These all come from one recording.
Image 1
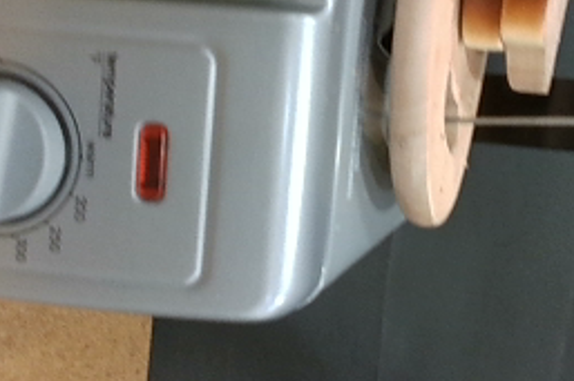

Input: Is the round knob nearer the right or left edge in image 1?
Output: left
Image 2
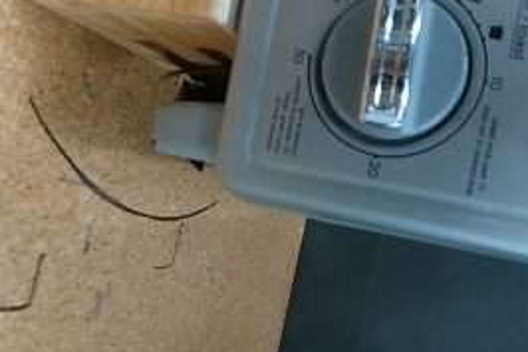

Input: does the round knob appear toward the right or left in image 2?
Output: right
